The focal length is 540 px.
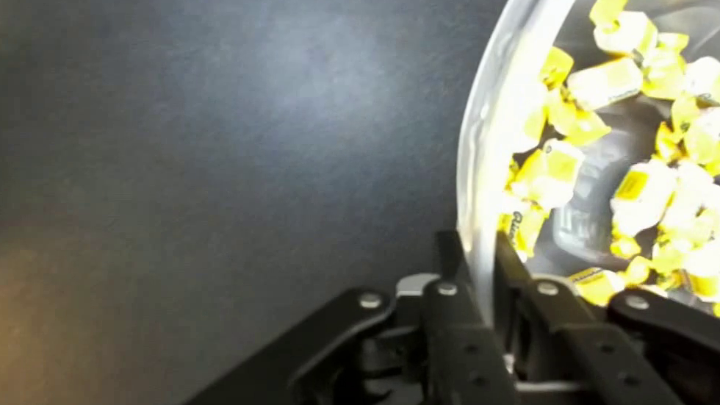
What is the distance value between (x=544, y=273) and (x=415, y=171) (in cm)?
7.1

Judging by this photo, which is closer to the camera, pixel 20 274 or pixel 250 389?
pixel 250 389

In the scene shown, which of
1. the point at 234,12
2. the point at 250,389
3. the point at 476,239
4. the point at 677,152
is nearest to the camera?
the point at 250,389

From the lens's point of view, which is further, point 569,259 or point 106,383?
point 106,383

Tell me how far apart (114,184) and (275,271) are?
0.281 feet

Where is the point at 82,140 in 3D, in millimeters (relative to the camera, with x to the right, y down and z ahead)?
(-129, -29, 257)

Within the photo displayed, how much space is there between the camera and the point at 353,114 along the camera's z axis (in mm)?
246

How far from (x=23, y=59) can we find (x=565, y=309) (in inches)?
10.29

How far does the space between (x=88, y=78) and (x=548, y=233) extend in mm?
217

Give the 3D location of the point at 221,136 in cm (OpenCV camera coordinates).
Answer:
(-6.4, -3.0, 25.1)

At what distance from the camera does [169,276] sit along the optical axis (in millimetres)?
255

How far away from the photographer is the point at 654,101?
8.12 inches

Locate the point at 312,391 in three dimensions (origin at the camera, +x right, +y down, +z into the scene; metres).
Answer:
(-0.009, 0.034, 0.097)

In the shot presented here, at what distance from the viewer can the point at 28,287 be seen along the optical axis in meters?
0.261

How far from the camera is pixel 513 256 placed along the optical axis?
148 millimetres

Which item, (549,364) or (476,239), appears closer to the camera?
(549,364)

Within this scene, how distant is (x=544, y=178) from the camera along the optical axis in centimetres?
20.0

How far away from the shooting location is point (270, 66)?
9.80 inches

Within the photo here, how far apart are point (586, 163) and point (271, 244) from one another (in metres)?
0.141

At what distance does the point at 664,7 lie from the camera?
20.3 centimetres

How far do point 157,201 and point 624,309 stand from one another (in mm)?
207

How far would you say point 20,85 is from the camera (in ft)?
0.848

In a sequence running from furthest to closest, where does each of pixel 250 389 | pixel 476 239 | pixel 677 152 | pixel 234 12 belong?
pixel 234 12
pixel 677 152
pixel 476 239
pixel 250 389
